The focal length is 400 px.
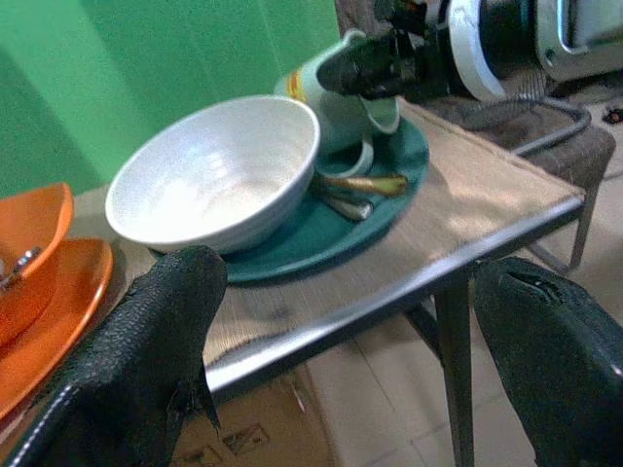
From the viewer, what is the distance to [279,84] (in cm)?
32.0

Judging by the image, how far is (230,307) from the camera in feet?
0.82

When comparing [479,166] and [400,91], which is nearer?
[400,91]

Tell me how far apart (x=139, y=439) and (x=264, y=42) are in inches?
17.27

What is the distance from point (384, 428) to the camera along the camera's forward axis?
0.78 metres

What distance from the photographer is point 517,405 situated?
0.08 meters

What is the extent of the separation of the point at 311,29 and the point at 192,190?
0.25m

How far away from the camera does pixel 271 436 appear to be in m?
0.49

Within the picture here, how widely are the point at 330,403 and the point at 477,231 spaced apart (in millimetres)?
690

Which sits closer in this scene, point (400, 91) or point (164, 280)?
point (164, 280)

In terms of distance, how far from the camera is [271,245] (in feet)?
0.90

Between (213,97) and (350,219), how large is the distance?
0.842ft

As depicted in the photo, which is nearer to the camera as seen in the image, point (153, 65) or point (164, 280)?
point (164, 280)

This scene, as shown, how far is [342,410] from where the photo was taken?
820 millimetres

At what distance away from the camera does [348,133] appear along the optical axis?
29.8 centimetres

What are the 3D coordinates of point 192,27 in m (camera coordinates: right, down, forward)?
(-0.123, -0.208, 0.399)

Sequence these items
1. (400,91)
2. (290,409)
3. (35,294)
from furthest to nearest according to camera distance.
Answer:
(290,409)
(35,294)
(400,91)

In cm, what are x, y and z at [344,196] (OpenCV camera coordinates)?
(2.2, -2.7, 28.8)

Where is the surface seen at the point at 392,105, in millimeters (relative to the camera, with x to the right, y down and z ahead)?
(58, -94, 292)

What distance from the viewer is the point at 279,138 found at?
0.30 meters

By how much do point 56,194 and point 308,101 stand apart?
8.40 inches

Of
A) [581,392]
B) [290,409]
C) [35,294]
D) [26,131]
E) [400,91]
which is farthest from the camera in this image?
[290,409]

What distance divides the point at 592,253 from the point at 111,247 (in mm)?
985
